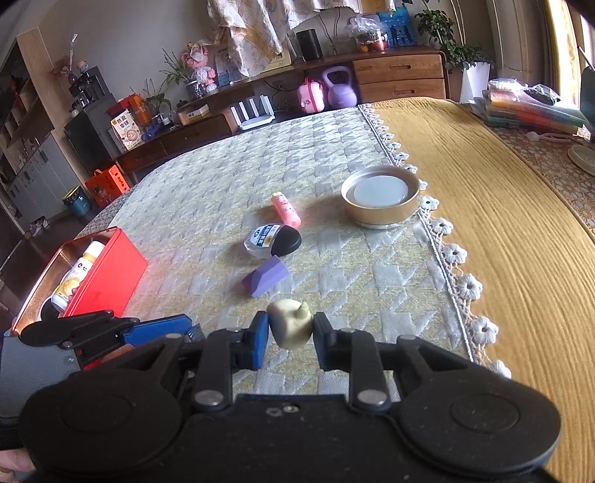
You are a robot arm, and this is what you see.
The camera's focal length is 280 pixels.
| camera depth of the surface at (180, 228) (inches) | 14 |
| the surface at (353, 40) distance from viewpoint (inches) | 52 |
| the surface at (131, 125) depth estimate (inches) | 72 |
